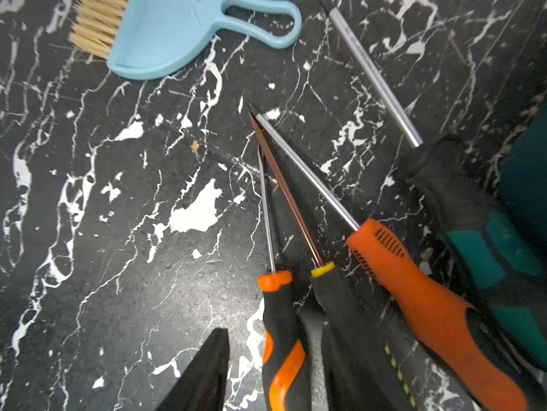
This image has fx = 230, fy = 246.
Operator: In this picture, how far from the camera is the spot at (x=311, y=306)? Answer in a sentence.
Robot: Along the camera's viewing axis, the spot at (x=311, y=306) is 137 mm out.
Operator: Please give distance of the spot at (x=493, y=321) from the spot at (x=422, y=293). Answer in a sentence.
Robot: From the spot at (x=493, y=321) to the spot at (x=422, y=293) it is 32 mm.
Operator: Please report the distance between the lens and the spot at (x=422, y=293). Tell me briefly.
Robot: The depth of the spot at (x=422, y=293) is 106 mm.
